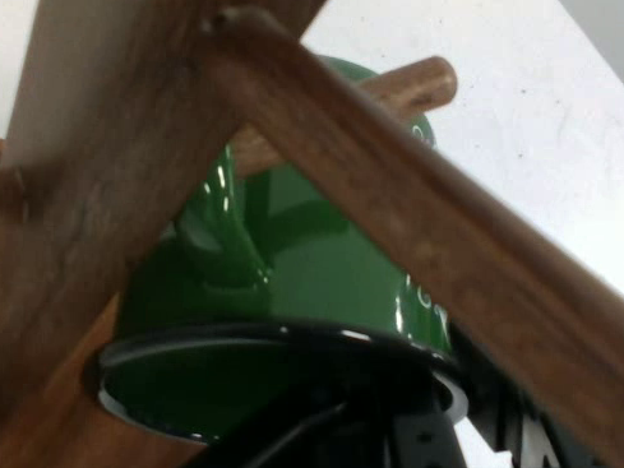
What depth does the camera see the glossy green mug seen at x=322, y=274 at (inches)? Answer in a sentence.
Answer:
Looking through the camera, the glossy green mug seen at x=322, y=274 is about 5.9 in away.
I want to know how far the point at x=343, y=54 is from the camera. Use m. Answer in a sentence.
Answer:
In camera coordinates, the point at x=343, y=54 has a depth of 0.399 m.
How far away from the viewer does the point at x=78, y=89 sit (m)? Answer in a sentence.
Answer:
The point at x=78, y=89 appears at a camera distance of 0.099 m.
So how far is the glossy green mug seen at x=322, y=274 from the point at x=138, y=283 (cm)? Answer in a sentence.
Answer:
A string stretched from the glossy green mug seen at x=322, y=274 to the point at x=138, y=283 would measure 3.9 cm.
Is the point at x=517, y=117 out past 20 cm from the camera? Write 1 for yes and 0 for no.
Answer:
1
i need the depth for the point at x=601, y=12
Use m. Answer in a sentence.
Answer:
From where the picture was taken, the point at x=601, y=12 is about 0.649 m away.
